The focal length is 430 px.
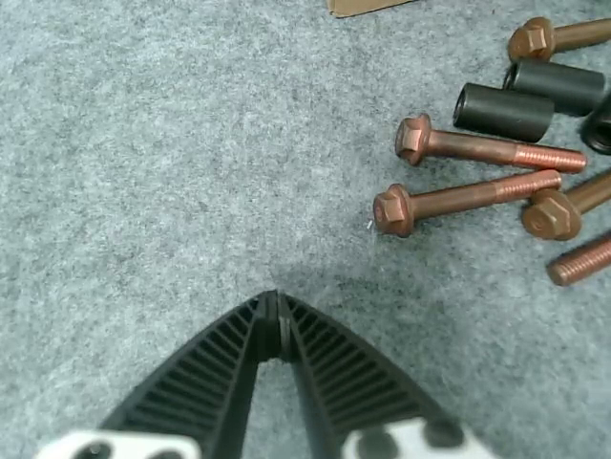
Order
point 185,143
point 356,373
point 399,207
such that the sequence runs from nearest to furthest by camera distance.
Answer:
point 356,373, point 399,207, point 185,143

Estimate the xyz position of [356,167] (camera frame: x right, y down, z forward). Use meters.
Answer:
(0.022, -0.026, 0.180)

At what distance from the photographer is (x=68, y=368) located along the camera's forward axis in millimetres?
155

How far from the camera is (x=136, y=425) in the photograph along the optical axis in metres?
0.081

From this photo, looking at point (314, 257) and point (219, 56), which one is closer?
point (314, 257)

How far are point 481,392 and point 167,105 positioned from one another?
0.558ft

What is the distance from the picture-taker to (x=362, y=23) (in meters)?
0.206

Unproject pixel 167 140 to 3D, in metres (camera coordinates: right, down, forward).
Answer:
(-0.058, -0.038, 0.185)

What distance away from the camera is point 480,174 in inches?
7.03

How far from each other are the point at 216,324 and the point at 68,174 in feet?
0.365

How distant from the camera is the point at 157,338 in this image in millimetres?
158

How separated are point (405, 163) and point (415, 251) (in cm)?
3.8

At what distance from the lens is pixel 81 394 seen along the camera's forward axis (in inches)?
5.96

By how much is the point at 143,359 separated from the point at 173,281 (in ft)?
0.096

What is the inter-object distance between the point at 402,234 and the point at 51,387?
0.137m

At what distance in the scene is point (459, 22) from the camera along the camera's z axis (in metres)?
0.205

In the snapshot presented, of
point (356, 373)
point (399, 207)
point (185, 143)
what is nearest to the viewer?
point (356, 373)

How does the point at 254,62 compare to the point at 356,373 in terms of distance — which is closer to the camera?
the point at 356,373

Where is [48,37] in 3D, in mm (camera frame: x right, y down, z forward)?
(-121, -91, 204)

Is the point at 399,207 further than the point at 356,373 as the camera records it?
Yes

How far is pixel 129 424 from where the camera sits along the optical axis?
81mm

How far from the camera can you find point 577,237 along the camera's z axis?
0.555ft
